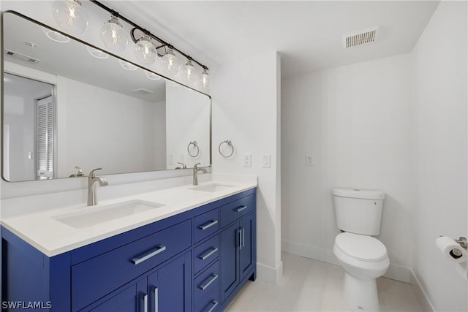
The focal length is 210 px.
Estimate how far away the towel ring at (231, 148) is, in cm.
212.1
